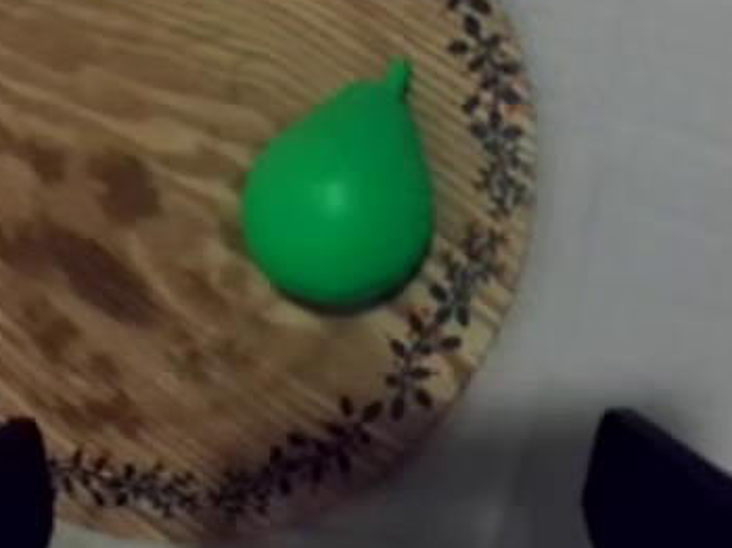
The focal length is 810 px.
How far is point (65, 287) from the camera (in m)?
0.365
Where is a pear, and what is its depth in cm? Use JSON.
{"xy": [335, 214], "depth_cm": 27.5}
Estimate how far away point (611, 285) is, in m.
0.306
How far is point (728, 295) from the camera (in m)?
0.293
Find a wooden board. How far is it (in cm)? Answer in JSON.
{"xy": [84, 151], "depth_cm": 36.7}
